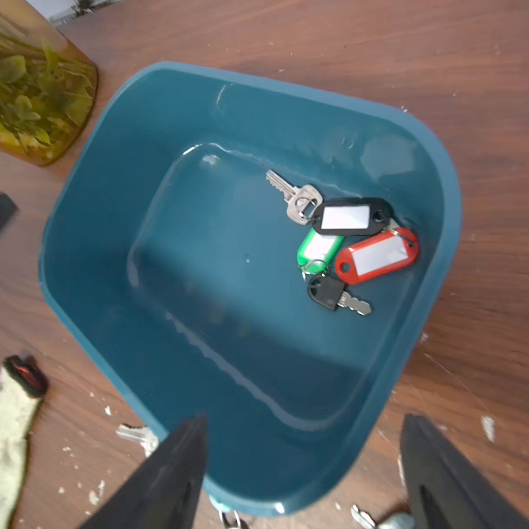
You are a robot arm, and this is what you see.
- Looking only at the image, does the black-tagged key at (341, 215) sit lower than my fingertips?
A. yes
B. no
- B.
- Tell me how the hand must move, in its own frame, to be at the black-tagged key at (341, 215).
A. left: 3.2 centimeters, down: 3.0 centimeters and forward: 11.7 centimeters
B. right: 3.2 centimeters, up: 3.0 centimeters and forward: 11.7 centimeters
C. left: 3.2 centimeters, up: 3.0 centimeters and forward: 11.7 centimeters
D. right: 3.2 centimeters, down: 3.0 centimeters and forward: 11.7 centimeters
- B.
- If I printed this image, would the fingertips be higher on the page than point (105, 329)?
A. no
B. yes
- A.
